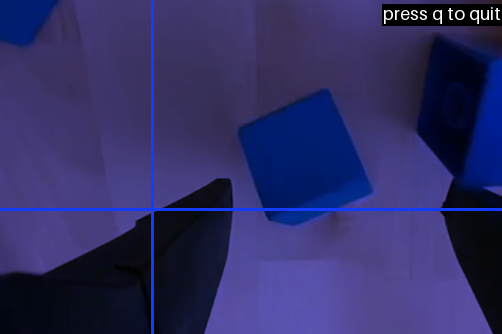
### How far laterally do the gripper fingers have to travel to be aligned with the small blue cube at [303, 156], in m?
left: 0.011 meters

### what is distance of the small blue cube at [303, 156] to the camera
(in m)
0.111 meters

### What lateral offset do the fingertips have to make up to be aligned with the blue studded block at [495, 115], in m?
right: 0.035 meters

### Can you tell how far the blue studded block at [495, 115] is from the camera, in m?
0.091 meters

